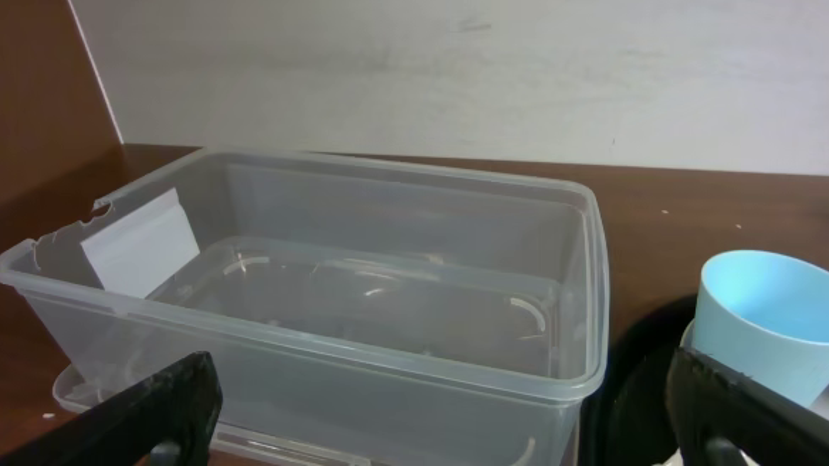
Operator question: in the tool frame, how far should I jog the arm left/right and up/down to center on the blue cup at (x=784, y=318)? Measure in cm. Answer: Go 20.2cm right and 10.6cm down.
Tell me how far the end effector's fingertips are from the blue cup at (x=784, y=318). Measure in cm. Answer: The gap is 27.2cm.
